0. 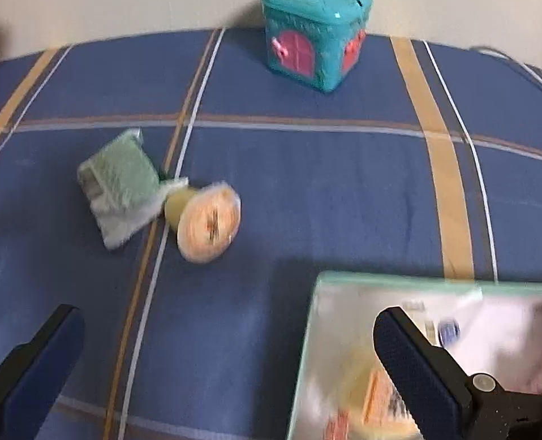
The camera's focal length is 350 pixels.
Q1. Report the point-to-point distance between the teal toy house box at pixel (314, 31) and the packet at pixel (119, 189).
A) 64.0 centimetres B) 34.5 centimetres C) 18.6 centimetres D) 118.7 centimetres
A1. C

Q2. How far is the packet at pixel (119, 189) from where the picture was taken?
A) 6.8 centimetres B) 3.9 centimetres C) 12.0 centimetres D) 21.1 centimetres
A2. D

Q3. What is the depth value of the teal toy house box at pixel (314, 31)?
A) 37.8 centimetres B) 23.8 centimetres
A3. B

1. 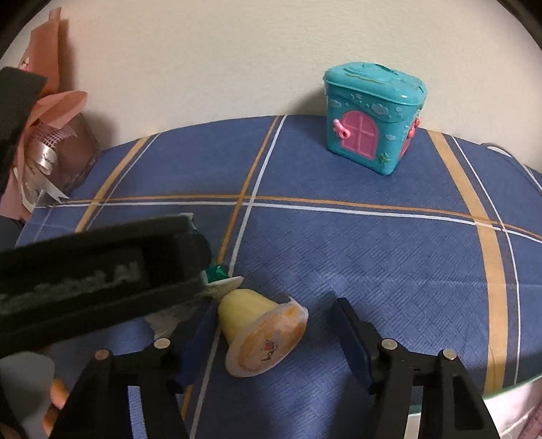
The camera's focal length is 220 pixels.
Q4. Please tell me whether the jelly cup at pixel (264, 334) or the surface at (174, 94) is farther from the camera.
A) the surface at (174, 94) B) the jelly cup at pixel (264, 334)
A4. A

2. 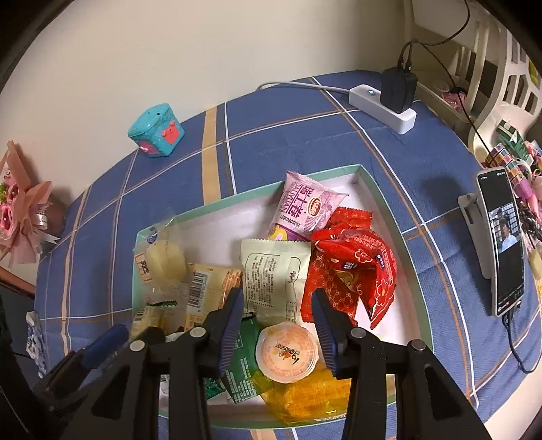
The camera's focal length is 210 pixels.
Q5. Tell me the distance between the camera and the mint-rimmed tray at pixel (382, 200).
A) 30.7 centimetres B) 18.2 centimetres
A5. B

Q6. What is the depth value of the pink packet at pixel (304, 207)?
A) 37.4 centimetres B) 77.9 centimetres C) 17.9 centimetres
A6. C

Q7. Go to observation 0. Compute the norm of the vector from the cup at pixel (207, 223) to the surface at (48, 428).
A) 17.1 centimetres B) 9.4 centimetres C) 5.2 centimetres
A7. A

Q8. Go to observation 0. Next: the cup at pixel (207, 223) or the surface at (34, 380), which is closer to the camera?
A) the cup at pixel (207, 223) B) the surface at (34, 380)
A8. B

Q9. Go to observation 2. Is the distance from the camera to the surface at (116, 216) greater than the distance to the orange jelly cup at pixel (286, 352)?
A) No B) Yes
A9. B

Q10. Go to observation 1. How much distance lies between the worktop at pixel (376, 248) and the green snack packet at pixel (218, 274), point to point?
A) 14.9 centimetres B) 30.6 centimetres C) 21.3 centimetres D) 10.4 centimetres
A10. D

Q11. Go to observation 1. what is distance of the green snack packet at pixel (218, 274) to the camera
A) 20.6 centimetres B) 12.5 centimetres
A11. B

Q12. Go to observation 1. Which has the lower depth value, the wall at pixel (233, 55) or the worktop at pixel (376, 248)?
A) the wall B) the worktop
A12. B

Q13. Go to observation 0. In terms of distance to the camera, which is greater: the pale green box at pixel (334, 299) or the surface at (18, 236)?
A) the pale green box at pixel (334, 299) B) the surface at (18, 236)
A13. B

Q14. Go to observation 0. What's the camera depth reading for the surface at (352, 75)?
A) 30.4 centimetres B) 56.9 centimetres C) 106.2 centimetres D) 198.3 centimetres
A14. A

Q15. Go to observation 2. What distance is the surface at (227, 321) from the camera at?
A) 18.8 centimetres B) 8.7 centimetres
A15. B

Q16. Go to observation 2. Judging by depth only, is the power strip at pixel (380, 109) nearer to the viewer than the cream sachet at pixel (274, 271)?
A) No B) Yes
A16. A

